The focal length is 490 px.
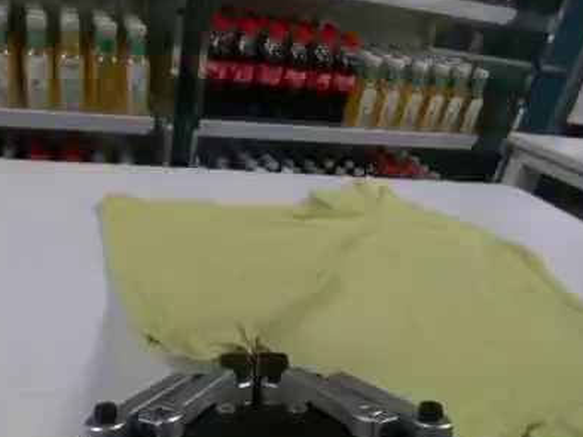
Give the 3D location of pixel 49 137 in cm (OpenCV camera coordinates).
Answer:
(-61.6, -20.9, 118.9)

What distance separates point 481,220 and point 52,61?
2.976 feet

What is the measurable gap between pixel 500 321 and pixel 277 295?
220 mm

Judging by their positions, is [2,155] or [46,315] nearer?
[46,315]

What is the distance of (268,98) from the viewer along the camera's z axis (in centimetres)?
127.4

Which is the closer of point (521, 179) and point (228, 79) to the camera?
point (228, 79)

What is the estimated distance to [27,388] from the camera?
28.8cm

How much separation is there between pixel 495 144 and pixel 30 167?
133.0 centimetres

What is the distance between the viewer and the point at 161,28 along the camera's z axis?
3.540 feet

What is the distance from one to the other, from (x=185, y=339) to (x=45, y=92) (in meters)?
0.89

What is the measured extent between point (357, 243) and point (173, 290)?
0.25m

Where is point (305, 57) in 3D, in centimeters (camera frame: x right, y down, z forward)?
(3.1, -40.6, 127.3)

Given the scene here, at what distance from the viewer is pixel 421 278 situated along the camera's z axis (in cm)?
54.8

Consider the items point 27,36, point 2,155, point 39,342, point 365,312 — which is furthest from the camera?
point 2,155

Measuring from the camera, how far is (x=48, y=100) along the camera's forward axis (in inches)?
40.82

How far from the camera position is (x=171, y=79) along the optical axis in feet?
3.44

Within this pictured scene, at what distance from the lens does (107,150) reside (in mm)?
1286

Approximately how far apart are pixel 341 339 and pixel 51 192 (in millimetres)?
369

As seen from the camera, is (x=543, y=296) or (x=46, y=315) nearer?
(x=46, y=315)

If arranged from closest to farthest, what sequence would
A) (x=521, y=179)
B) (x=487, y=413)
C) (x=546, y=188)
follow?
(x=487, y=413) < (x=521, y=179) < (x=546, y=188)

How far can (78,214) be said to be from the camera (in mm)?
509

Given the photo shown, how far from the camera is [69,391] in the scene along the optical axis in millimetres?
294

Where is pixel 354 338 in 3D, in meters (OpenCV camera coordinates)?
(0.052, 0.101, 0.419)
